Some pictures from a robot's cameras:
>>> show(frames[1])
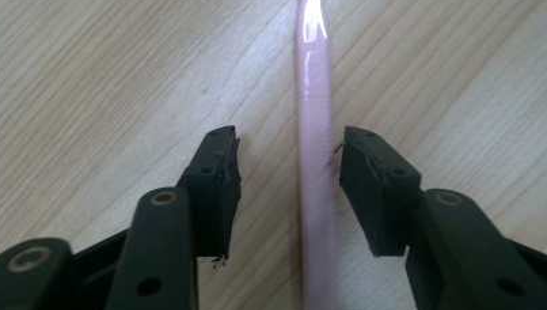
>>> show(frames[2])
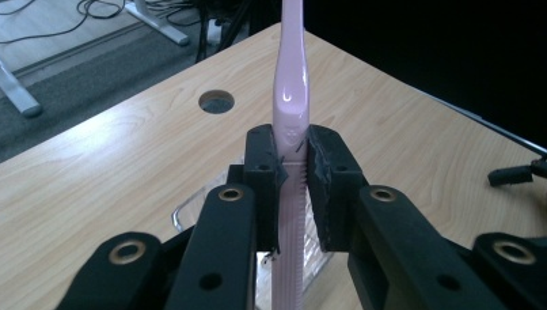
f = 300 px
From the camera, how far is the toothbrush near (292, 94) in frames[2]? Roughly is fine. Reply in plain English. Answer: Close to 10 centimeters.
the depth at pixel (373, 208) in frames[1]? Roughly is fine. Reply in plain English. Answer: About 8 centimeters.
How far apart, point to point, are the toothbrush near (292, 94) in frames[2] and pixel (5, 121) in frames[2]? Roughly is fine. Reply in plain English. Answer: Approximately 141 centimeters.
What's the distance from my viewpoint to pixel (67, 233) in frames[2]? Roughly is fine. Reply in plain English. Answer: Estimated at 28 centimeters.
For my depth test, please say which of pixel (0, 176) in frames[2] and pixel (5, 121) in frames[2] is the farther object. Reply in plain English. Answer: I'd go with pixel (5, 121) in frames[2].
